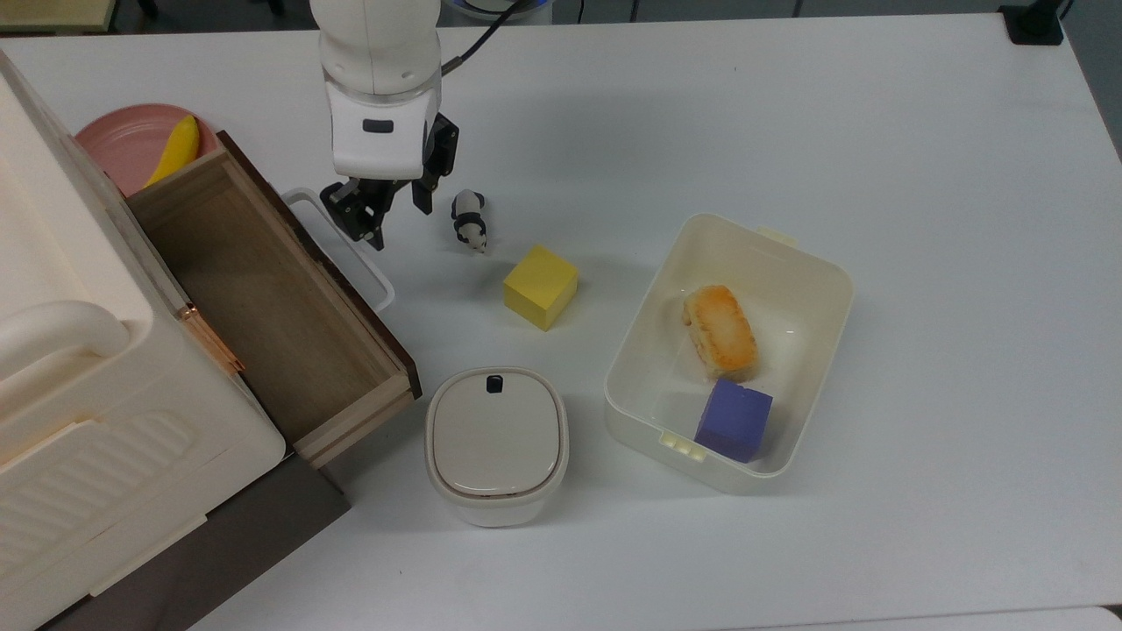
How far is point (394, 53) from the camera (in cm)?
52.4
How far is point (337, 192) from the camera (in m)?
0.660
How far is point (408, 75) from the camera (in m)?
0.549
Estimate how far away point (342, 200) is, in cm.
65.6
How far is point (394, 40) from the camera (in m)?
0.513
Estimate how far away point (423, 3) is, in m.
0.505
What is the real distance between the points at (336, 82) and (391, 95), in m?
0.041
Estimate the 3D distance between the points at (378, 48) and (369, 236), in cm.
24.5
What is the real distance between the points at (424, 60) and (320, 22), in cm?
7.4
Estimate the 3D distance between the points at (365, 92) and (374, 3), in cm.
8.1
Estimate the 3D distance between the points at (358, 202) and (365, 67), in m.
0.190
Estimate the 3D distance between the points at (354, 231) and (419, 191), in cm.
9.3
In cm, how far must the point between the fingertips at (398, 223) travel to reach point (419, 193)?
3.7
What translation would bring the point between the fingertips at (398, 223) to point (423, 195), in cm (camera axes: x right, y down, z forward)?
2.7, -2.6, -0.9
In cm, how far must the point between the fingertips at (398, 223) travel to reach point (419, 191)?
3.9
